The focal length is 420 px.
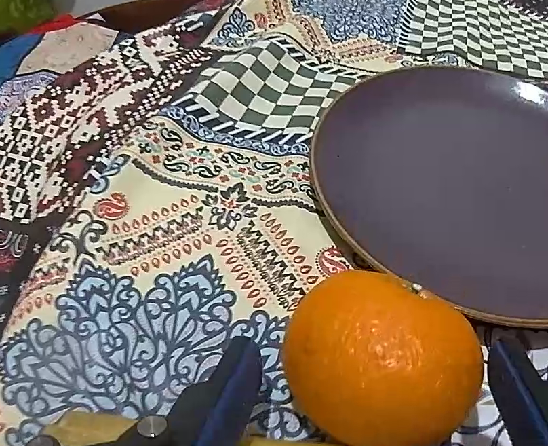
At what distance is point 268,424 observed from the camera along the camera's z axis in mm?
131

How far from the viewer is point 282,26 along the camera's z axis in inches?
12.86

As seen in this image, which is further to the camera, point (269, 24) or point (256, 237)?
point (269, 24)

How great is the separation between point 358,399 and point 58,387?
0.372 ft

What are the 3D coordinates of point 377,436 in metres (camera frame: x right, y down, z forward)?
(0.026, 0.058, 0.100)

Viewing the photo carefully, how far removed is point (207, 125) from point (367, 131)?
3.60 inches

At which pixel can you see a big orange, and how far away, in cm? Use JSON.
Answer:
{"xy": [382, 362], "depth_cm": 10.0}

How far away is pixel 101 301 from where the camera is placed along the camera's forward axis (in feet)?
0.531

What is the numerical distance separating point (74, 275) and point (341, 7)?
35.3 cm

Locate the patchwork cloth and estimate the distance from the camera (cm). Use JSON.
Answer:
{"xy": [118, 233], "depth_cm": 18.3}

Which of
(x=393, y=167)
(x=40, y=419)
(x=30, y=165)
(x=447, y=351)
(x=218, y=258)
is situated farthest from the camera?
(x=30, y=165)

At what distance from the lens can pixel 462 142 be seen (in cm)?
22.2

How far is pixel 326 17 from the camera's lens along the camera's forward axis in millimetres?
358

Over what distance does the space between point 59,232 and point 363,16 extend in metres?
0.329

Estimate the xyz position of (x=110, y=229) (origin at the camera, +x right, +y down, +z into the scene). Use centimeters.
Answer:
(-7.6, 0.3, 18.3)

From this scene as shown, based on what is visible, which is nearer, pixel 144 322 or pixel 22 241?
pixel 144 322

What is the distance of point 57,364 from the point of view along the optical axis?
0.464ft

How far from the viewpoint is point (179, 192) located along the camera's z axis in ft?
0.665

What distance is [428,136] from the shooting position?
0.222 meters
